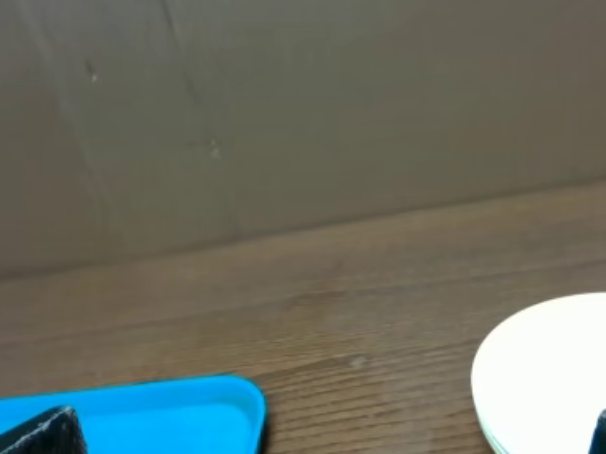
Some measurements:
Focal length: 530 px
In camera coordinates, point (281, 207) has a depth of 634 mm.
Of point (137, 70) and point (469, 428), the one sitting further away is point (137, 70).
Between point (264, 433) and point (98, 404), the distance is 143 mm.
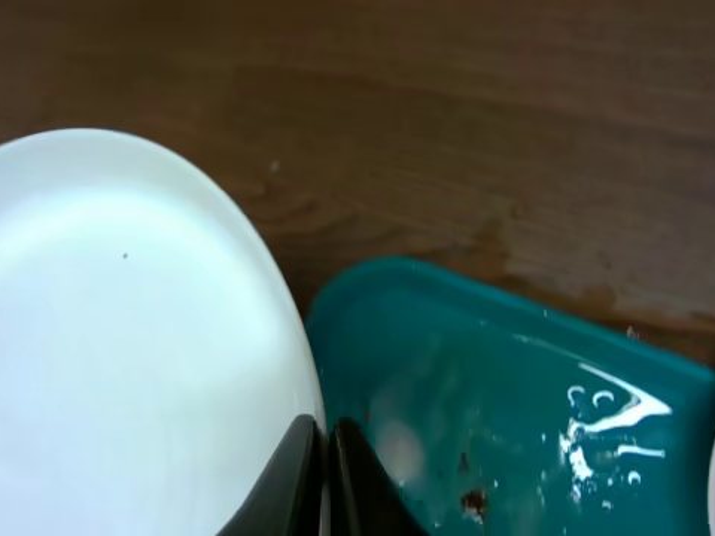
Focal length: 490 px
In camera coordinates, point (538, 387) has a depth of 234 mm.
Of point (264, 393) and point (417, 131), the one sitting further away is point (417, 131).
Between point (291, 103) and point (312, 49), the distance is 44 mm.
